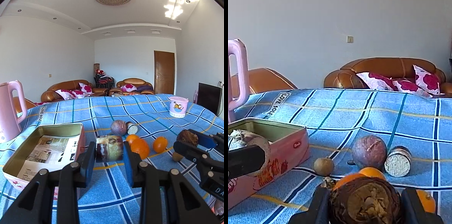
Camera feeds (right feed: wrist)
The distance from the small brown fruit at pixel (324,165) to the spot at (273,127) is 14.7 cm.
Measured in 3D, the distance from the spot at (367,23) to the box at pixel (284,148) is 305.1 cm.
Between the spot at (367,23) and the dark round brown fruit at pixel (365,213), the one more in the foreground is the dark round brown fruit at pixel (365,213).
